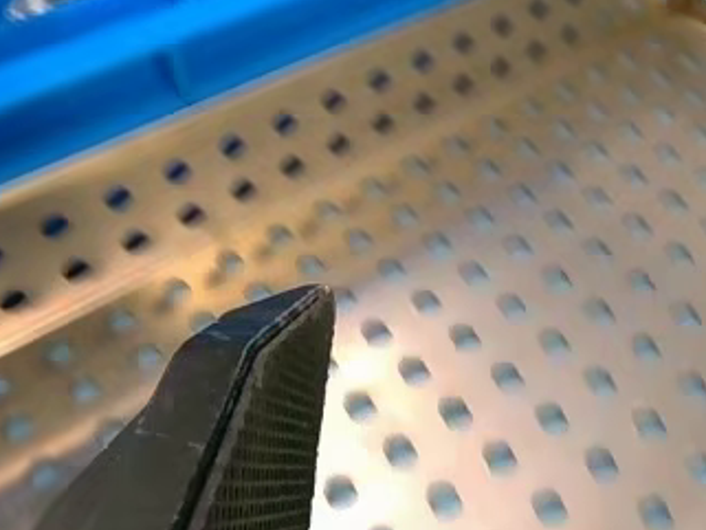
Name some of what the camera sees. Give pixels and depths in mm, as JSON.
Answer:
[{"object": "perforated floor", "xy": [665, 265], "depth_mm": 209}]

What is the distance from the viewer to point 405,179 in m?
0.244

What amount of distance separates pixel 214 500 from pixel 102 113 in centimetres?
15.2

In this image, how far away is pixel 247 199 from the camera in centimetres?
23.3

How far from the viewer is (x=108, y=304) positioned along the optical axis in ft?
0.723

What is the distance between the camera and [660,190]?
0.748 ft

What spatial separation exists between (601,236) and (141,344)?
0.116 metres

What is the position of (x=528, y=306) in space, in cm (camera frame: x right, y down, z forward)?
(4.2, 1.0, 20.6)

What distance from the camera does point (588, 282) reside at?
0.684 feet

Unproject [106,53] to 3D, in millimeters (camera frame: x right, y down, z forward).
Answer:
(-53, -47, 197)

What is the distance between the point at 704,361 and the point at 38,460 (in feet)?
0.475

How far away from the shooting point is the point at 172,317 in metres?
0.217

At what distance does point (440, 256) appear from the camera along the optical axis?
8.71 inches

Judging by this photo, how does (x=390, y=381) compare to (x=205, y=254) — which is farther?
(x=205, y=254)

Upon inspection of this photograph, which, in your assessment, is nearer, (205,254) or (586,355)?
(586,355)

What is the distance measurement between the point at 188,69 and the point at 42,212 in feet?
0.149

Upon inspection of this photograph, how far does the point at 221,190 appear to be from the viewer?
0.226 m
